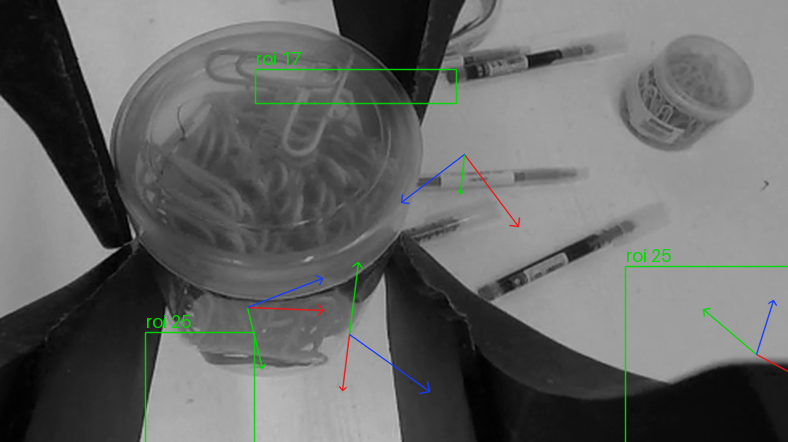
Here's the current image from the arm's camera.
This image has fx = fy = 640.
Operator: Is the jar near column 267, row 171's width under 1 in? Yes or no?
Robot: no
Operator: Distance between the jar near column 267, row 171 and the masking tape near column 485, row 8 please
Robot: 15.3 in
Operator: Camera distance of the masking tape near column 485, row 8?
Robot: 18.1 in
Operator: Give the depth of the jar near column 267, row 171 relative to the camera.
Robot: 4.7 in
